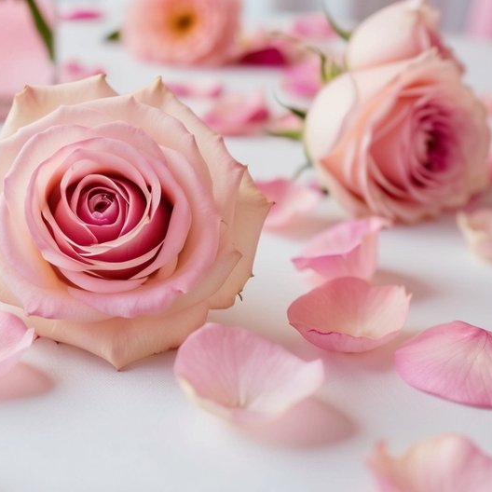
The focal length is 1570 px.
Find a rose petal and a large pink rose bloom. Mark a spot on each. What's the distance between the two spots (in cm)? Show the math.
Rose petal: pixel (243, 374), depth ≈ 58.5 cm
Large pink rose bloom: pixel (109, 219), depth ≈ 58.8 cm
Difference across the image ≈ 7.6 cm
Depth difference = 58.8 - 58.5 = 0.3 cm
Total distance = √(difference across the image² + depth difference²) = √(7.6² + 0.3²) = 7.6 cm
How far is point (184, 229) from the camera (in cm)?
57.9
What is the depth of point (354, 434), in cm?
57.9
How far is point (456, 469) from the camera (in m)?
0.540
